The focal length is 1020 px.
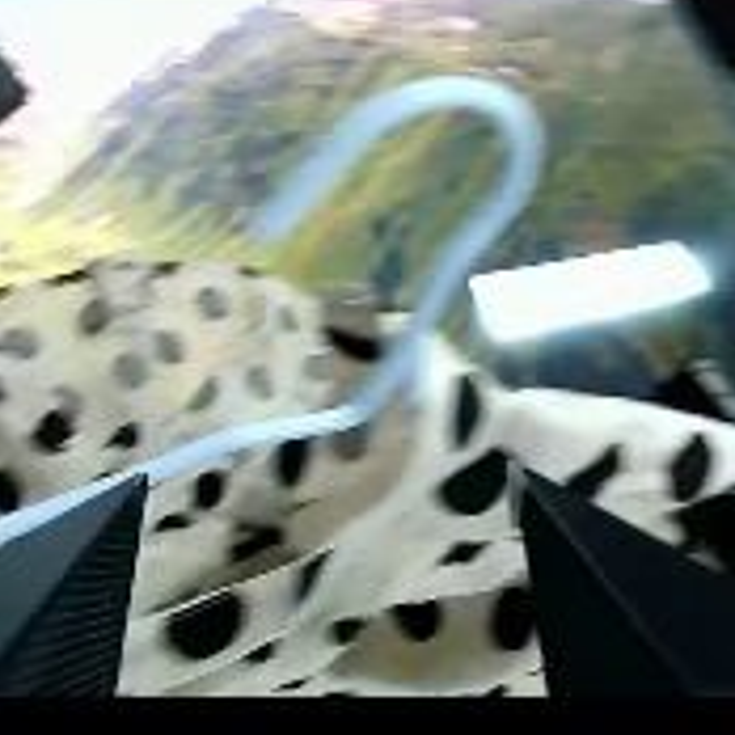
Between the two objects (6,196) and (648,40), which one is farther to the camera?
(648,40)

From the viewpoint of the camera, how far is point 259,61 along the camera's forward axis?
875 mm

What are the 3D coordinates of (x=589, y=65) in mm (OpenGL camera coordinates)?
(236, 322, -1095)

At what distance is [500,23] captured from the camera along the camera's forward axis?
1049 millimetres

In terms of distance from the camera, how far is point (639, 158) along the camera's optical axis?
1071mm

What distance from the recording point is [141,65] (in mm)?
811

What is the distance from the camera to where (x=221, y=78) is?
0.846 meters

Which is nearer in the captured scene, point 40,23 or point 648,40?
point 40,23

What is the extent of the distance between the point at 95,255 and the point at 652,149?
637mm

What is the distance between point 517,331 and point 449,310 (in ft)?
0.218

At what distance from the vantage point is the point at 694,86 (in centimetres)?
117.0

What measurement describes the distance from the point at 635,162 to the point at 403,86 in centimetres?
27.6

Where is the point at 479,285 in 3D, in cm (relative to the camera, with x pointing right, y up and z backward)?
(9.7, 7.2, -89.3)

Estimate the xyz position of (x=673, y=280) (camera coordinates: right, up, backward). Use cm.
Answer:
(30.1, 8.5, -101.9)

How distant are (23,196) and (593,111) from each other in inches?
24.20

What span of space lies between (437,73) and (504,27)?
0.126 meters

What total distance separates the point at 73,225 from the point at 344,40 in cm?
35.2

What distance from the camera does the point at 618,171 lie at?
1047 mm

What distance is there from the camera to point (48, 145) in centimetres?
73.7

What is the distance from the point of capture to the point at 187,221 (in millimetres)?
763
